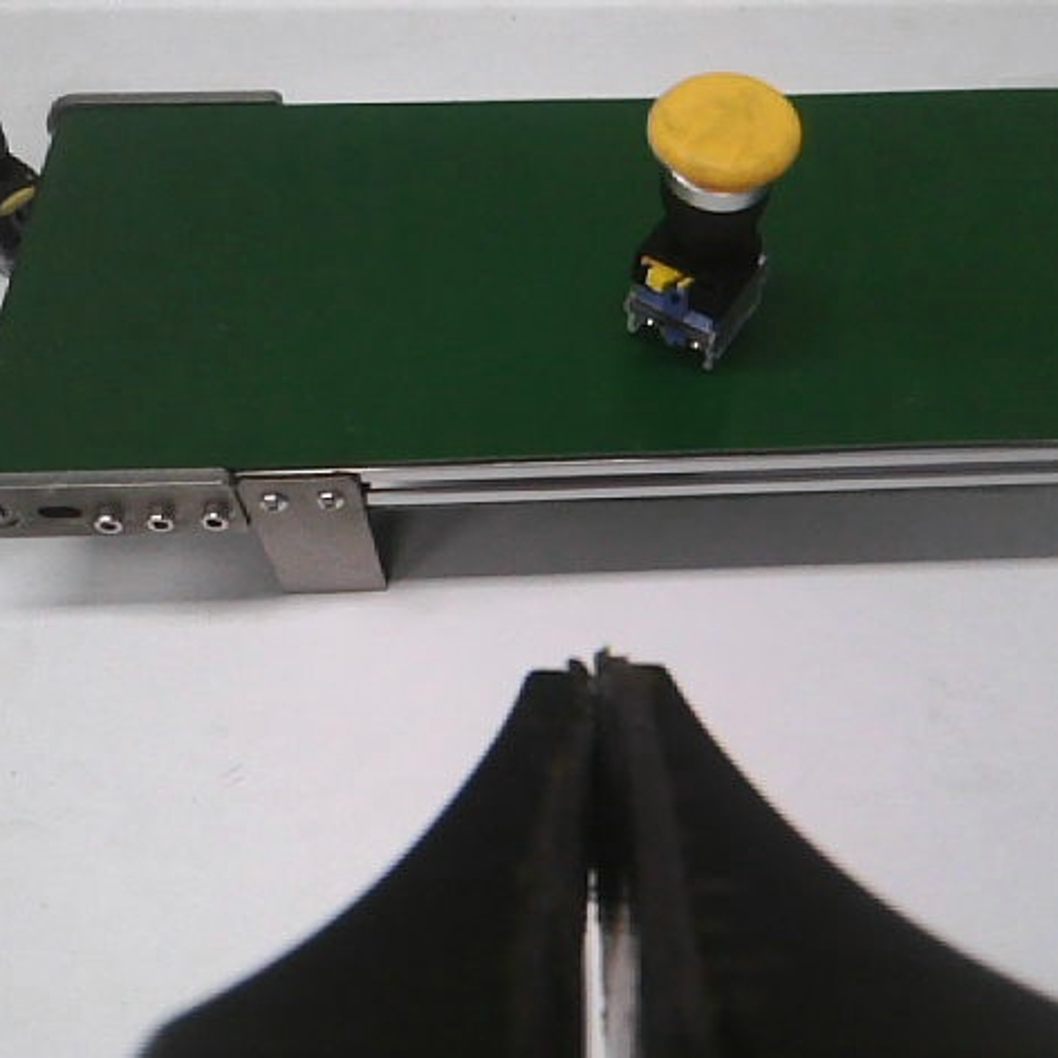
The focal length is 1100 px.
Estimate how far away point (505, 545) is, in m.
0.373
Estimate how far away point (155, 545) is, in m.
0.369
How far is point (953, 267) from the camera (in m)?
0.347
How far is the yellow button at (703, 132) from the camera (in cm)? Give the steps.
Real span ≈ 3.7 cm
Opposite edges: (648, 132), (799, 132)
Span in the image = 799 - 648 = 151 px
Depth = focal length · real span / span in the image = 1100 · 3.7 / 151 = 27.0 cm
